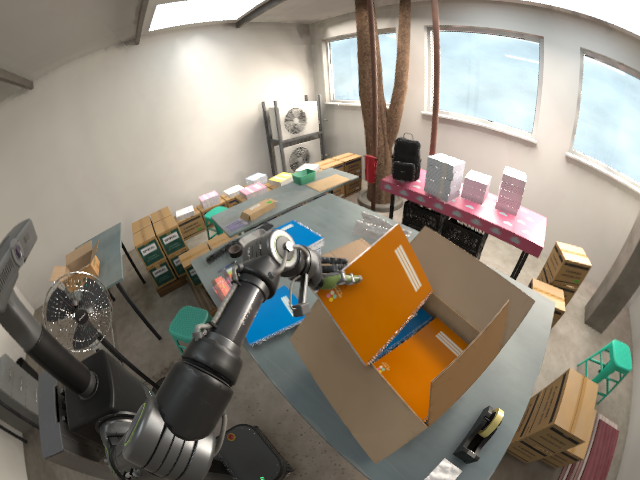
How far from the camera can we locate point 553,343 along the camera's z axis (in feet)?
4.352

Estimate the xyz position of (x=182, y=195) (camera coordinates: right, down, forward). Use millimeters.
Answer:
(-2004, -649, 3205)

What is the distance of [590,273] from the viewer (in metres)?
1.663

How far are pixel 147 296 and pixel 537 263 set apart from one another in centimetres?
440.3

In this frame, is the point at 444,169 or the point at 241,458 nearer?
the point at 241,458

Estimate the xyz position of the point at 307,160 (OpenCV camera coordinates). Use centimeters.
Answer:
(-21.2, -134.8, 406.6)

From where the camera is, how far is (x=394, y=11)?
6.996 ft

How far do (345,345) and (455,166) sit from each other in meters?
1.625

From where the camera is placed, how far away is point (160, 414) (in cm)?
16.6

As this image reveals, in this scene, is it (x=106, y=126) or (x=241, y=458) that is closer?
(x=241, y=458)

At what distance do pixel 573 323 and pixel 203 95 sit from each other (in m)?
5.105

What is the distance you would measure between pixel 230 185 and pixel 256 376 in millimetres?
2986

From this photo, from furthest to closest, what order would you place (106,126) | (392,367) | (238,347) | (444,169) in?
(106,126), (444,169), (392,367), (238,347)

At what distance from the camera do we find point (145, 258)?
75.79 inches

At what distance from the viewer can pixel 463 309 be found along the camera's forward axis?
1.983 ft

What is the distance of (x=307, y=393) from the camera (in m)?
0.759

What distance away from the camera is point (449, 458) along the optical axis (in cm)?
49.3

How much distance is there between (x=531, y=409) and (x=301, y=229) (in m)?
1.850

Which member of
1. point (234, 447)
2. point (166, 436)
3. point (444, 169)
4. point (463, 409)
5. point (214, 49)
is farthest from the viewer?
point (214, 49)

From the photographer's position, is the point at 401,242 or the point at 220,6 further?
the point at 220,6

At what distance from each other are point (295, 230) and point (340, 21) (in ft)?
11.704

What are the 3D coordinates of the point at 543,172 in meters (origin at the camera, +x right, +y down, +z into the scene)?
(2.427, -0.733, 1.855)

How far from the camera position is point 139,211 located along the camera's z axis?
2.823 meters
